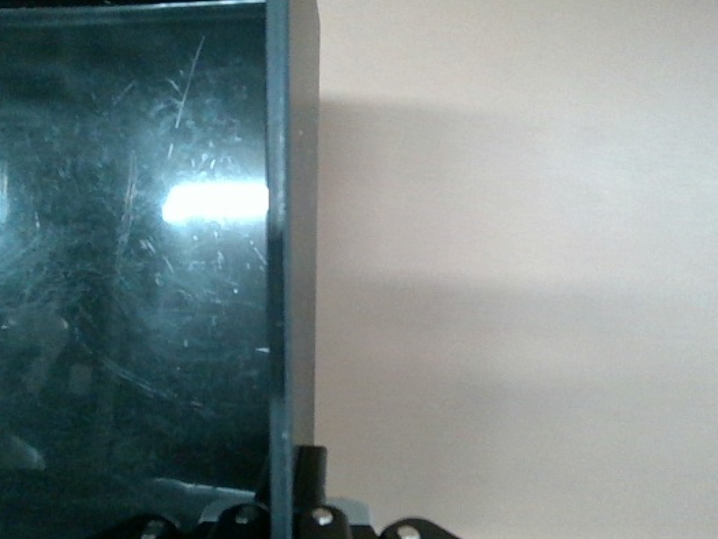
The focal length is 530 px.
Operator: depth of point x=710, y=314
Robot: Approximately 35.2 centimetres.
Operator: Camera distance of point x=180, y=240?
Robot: Approximately 20.0 centimetres.
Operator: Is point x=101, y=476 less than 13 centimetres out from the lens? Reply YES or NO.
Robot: NO.
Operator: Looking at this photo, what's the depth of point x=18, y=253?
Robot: Approximately 20.2 centimetres.
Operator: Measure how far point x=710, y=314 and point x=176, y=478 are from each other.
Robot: Approximately 34.1 centimetres.
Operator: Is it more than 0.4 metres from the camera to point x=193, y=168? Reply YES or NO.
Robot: NO.
